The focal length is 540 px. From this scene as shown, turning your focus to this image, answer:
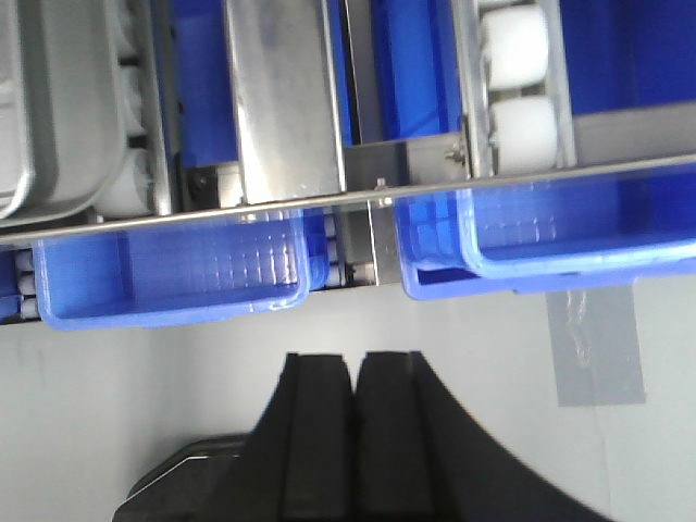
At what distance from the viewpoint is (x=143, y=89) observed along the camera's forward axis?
0.226 meters

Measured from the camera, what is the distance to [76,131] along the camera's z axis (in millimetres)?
216

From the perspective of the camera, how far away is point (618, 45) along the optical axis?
0.725 meters

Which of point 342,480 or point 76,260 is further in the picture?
point 76,260

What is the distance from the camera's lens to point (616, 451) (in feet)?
3.125

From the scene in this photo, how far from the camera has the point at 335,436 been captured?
88mm

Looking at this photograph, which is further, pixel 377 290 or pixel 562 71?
pixel 377 290

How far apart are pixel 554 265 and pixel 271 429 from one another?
469 mm

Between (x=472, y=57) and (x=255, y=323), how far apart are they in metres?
0.887

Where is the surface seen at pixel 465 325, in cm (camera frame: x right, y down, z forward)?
(21.6, 15.1, 99.5)

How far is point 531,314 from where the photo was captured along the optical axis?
3.188ft

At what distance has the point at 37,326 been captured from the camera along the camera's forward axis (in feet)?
3.503

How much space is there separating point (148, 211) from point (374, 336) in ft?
2.653

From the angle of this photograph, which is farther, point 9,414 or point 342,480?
point 9,414

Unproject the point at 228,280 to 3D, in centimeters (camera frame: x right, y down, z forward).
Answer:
(-18.0, 5.5, 81.0)

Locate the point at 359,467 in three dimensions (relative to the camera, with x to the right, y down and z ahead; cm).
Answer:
(0.2, 3.5, 8.4)

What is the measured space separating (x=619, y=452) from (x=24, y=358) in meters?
1.112

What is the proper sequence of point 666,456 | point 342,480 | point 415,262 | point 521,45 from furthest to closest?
point 666,456, point 415,262, point 521,45, point 342,480

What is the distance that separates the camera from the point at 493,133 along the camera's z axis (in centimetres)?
21.7

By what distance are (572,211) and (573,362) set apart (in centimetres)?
35.5

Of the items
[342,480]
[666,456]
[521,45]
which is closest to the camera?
[342,480]

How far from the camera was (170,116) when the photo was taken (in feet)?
0.753
